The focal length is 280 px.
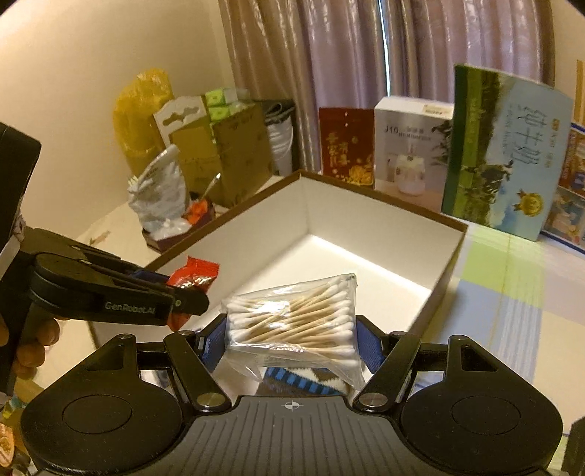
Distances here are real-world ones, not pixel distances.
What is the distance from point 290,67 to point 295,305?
5.068 ft

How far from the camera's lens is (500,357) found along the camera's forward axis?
0.23 m

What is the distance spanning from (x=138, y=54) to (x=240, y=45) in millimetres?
651

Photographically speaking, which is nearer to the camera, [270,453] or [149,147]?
[270,453]

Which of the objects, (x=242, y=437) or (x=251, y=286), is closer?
(x=242, y=437)

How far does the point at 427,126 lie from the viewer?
0.38 meters

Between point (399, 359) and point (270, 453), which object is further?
point (399, 359)

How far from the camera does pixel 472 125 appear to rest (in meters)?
0.33

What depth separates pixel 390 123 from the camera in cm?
41.2

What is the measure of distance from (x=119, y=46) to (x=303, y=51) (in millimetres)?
1012

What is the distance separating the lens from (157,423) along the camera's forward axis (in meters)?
0.04

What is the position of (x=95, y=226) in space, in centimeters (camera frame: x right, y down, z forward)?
(-109.2, -7.8, 124.8)

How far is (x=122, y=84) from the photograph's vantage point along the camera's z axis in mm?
1119

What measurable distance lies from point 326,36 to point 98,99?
4.005 ft

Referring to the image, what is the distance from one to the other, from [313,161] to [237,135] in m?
0.63

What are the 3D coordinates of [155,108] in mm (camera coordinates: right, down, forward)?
(-666, -642, 1129)

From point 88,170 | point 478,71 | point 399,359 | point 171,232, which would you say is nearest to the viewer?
point 399,359

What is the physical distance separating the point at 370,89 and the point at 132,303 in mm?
1435

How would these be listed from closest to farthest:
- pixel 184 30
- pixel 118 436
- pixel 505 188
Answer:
pixel 118 436 < pixel 505 188 < pixel 184 30

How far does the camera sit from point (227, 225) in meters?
0.33

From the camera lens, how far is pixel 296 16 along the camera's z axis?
111.3 cm

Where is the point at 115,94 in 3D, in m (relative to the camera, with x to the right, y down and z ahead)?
(-0.949, -0.785, 1.115)

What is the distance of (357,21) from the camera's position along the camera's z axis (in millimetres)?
998
